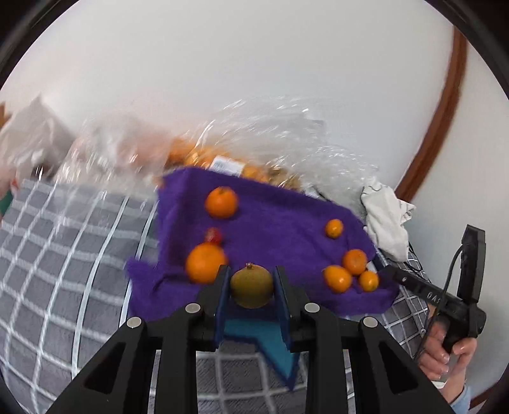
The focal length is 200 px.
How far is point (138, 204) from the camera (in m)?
0.227
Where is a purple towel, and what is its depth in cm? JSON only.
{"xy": [280, 229], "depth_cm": 29.6}
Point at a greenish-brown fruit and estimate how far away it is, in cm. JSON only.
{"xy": [252, 286], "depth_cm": 10.5}
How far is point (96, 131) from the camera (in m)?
0.213
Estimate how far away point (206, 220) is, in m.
0.253
